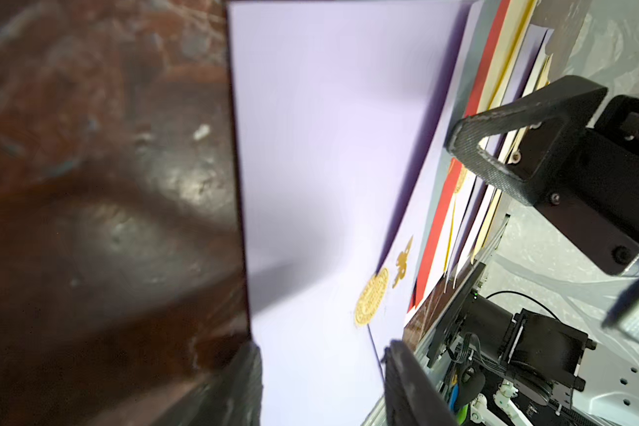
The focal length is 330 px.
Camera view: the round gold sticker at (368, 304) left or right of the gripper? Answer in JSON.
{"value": "right"}

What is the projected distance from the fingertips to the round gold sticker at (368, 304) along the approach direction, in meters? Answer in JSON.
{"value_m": 0.051}

